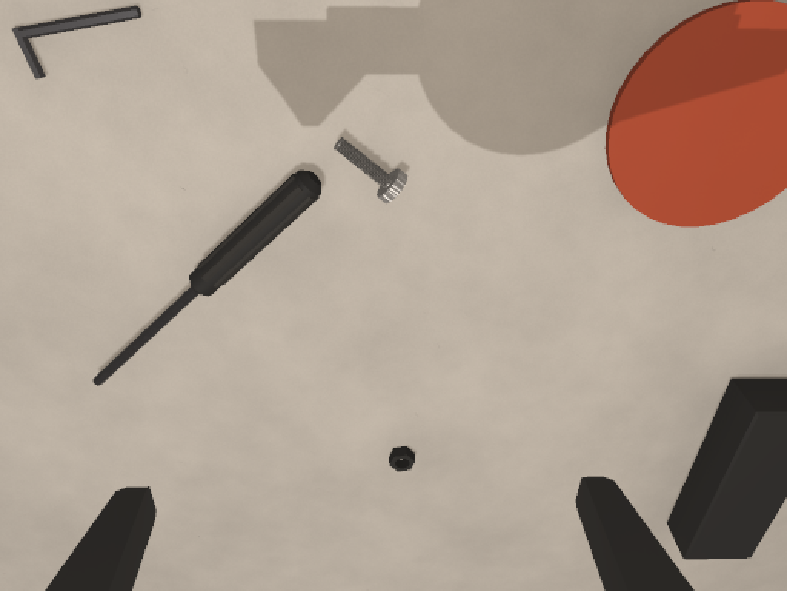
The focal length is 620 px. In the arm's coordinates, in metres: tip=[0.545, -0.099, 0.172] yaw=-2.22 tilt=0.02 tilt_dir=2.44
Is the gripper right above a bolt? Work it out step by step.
Bolt: at (375, 173)
Going straight down, the gripper lands at: (366, 171)
Offset right in the picture ≈ 0.004 m
Offset up in the picture ≈ 0.003 m
Picture right, in the arm's axes = (cos(yaw), sin(yaw)) = (cos(-2.22), sin(-2.22)) = (-0.605, -0.797)
Picture up, in the arm's axes = (-sin(yaw), cos(yaw)) = (0.797, -0.605)
Move = offset right × picture right + offset up × picture up = 0.004 × (-0.605, -0.797) + 0.003 × (0.797, -0.605) = (0.000, -0.005) m
Goal = tip + move = (0.545, -0.099) + (0.000, -0.005) = (0.545, -0.104) m
Length of the move = √(0.000² + (-0.005)²) = 0.005 m
Lined up (within 0.02 m)? 0.005 < 0.02, so yes
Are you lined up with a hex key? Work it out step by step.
Hex key: at (66, 26)
Going straight down, the gripper lands at: (366, 171)
Offset right in the picture ≈ -0.105 m
Offset up in the picture ≈ 0.055 m
Picture right, in the arm's axes = (cos(yaw), sin(yaw)) = (cos(-2.22), sin(-2.22)) = (-0.605, -0.797)
Picture up, in the arm's axes = (-sin(yaw), cos(yaw)) = (0.797, -0.605)
Move = offset right × picture right + offset up × picture up = -0.105 × (-0.605, -0.797) + 0.055 × (0.797, -0.605) = (0.107, 0.050) m
Goal = tip + move = (0.545, -0.099) + (0.107, 0.050) = (0.652, -0.049) m
Length of the move = √(0.107² + 0.050²) = 0.118 m
Lined up (within 0.02 m)? 0.118 ≥ 0.02, so no
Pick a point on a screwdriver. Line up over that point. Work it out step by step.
Screwdriver: at (232, 254)
Going straight down, the gripper lands at: (366, 171)
Offset right in the picture ≈ -0.056 m
Offset up in the picture ≈ -0.032 m
Picture right, in the arm's axes = (cos(yaw), sin(yaw)) = (cos(-2.22), sin(-2.22)) = (-0.605, -0.797)
Picture up, in the arm's axes = (-sin(yaw), cos(yaw)) = (0.797, -0.605)
Move = offset right × picture right + offset up × picture up = -0.056 × (-0.605, -0.797) + (-0.032) × (0.797, -0.605) = (0.008, 0.064) m
Goal = tip + move = (0.545, -0.099) + (0.008, 0.064) = (0.553, -0.035) m
Length of the move = √(0.008² + 0.064²) = 0.064 m
Lined up already (within 0.02 m)? 0.064 ≥ 0.02, so no
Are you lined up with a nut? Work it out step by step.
Nut: at (401, 459)
Going straight down, the gripper lands at: (366, 171)
Offset right in the picture ≈ 0.019 m
Offset up in the picture ≈ -0.175 m
Picture right, in the arm's axes = (cos(yaw), sin(yaw)) = (cos(-2.22), sin(-2.22)) = (-0.605, -0.797)
Picture up, in the arm's axes = (-sin(yaw), cos(yaw)) = (0.797, -0.605)
Move = offset right × picture right + offset up × picture up = 0.019 × (-0.605, -0.797) + (-0.175) × (0.797, -0.605) = (-0.151, 0.091) m
Goal = tip + move = (0.545, -0.099) + (-0.151, 0.091) = (0.394, -0.008) m
Length of the move = √((-0.151)² + 0.091²) = 0.176 m
Lined up (within 0.02 m)? 0.176 ≥ 0.02, so no
